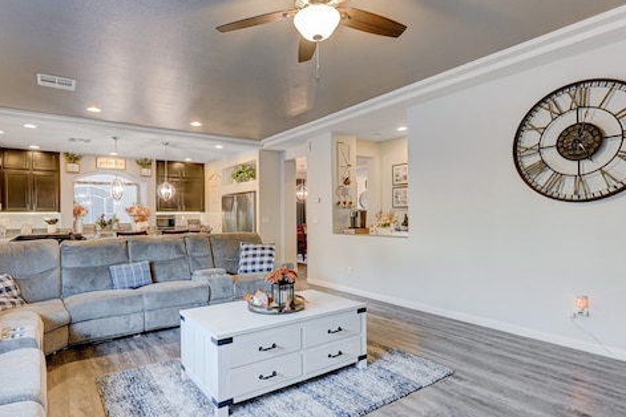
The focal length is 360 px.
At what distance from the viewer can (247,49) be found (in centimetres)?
315

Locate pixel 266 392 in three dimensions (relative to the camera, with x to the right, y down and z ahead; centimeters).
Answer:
(-31, 121, 234)

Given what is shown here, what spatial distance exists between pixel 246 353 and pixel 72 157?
7331 mm

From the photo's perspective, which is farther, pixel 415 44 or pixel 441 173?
pixel 441 173

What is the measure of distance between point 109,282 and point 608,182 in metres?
4.70

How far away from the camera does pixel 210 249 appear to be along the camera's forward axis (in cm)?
458

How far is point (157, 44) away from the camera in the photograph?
9.84 feet

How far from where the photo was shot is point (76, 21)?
2601 millimetres

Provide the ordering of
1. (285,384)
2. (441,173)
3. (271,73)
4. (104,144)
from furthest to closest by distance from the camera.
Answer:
(104,144), (441,173), (271,73), (285,384)

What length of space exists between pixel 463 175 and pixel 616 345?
1996mm

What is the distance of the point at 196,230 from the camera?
808cm

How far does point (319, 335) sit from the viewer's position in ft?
8.56

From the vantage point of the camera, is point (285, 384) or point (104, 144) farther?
point (104, 144)

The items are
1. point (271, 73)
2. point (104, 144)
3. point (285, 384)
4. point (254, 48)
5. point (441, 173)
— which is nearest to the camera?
point (285, 384)

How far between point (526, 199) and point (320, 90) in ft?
7.92

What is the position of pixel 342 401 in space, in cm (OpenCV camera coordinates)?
(18, 125, 234)

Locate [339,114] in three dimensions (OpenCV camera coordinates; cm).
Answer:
(35, -131, 521)

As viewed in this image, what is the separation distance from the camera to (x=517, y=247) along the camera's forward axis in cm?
375

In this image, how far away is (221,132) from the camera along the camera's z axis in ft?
20.2

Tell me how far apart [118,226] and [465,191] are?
6759 mm

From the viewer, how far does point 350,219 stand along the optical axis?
5.99m

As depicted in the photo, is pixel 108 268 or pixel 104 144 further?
pixel 104 144

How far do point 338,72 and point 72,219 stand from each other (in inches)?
274
